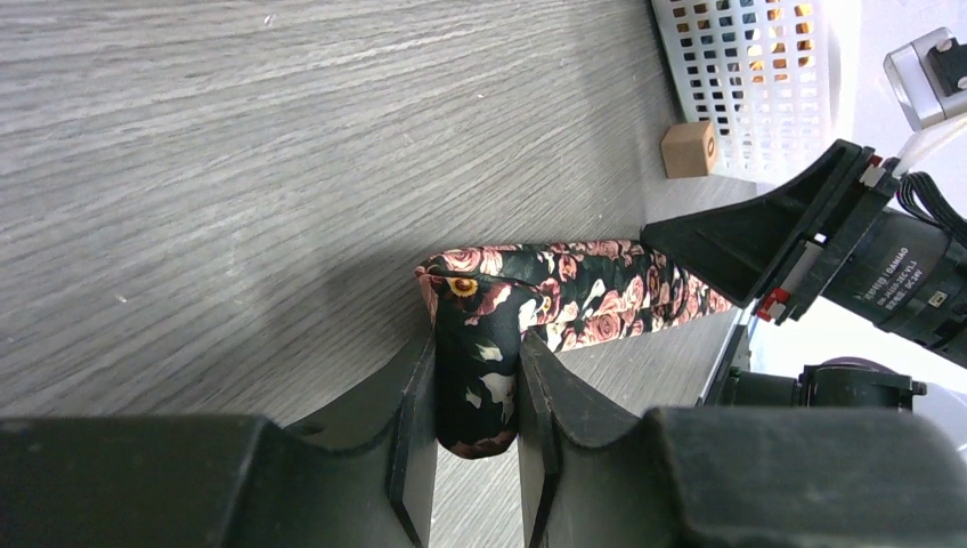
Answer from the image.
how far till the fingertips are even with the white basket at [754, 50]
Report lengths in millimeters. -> 215 millimeters.
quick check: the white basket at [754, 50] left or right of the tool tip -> Right.
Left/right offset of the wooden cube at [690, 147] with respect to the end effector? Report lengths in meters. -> Right: 0.149 meters.
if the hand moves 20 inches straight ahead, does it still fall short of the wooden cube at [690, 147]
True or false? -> False.
